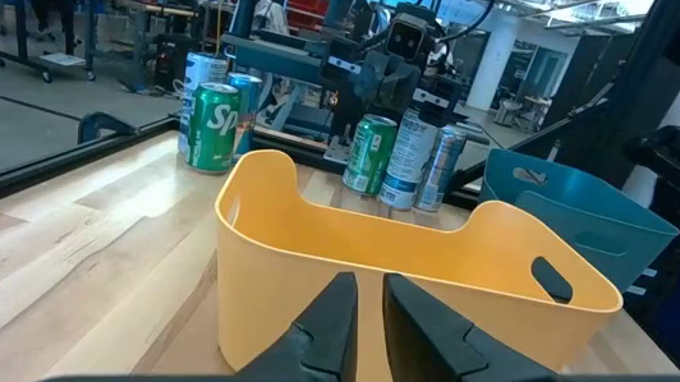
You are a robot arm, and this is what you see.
How distant is the yellow bin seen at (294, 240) from the gripper fingertips?
about 0.311m
